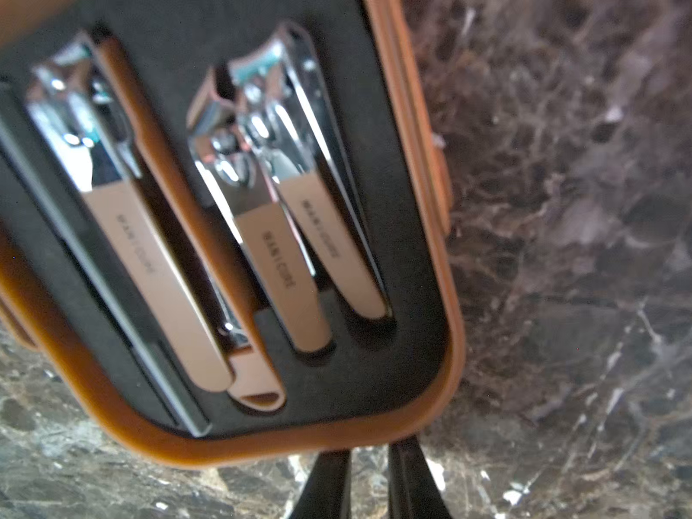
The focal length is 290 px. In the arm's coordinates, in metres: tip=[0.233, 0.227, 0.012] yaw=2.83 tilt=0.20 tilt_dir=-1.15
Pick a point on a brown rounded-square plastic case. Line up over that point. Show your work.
Brown rounded-square plastic case: at (39, 323)
Going straight down, the gripper lands at: (371, 426)
Offset right in the image ≈ -0.084 m
Offset up in the image ≈ 0.040 m
Image right, in the arm's axes = (cos(yaw), sin(yaw)) = (cos(2.83), sin(2.83)) = (-0.952, 0.307)
Image up, in the arm's axes = (-sin(yaw), cos(yaw)) = (-0.307, -0.952)
Move = offset right × image right + offset up × image up = -0.084 × (-0.952, 0.307) + 0.040 × (-0.307, -0.952) = (0.068, -0.064) m
Target = tip + move = (0.233, 0.227) + (0.068, -0.064) = (0.301, 0.163) m
Length of the move = √(0.068² + (-0.064)²) = 0.093 m
Lined up to begin with (within 0.02 m)? 0.093 ≥ 0.02, so no
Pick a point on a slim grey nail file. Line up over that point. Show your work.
Slim grey nail file: at (39, 170)
Going straight down, the gripper lands at: (371, 426)
Offset right in the image ≈ -0.069 m
Offset up in the image ≈ 0.077 m
Image right, in the arm's axes = (cos(yaw), sin(yaw)) = (cos(2.83), sin(2.83)) = (-0.952, 0.307)
Image up, in the arm's axes = (-sin(yaw), cos(yaw)) = (-0.307, -0.952)
Move = offset right × image right + offset up × image up = -0.069 × (-0.952, 0.307) + 0.077 × (-0.307, -0.952) = (0.042, -0.094) m
Target = tip + move = (0.233, 0.227) + (0.042, -0.094) = (0.275, 0.133) m
Length of the move = √(0.042² + (-0.094)²) = 0.103 m
Lined up to begin with (within 0.02 m)? 0.103 ≥ 0.02, so no
